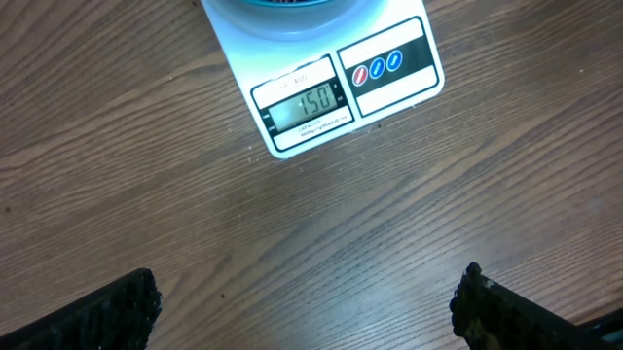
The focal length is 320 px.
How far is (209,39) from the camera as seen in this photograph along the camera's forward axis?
0.857 feet

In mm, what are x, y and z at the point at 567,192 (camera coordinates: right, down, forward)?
(230, 15, 284)

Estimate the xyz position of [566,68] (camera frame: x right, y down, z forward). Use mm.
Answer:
(215, -91, 266)

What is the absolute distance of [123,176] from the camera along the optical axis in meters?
0.280

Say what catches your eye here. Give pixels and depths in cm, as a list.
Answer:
- scale [394, 89]: 25.3 cm
- display [305, 102]: 25.2 cm

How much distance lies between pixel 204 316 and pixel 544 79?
1.231ft

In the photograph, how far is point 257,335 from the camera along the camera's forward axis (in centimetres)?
30.8

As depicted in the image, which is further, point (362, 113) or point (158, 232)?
point (158, 232)

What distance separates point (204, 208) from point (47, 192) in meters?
0.143

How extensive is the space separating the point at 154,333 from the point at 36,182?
17.8 centimetres

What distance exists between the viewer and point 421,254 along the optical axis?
29.4 cm

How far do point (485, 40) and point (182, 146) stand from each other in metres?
0.273

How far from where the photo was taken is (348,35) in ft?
0.786

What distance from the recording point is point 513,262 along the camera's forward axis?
29.5 centimetres

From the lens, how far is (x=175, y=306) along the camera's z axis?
302mm

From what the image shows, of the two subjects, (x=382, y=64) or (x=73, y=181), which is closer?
(x=382, y=64)

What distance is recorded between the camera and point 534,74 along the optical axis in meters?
0.266
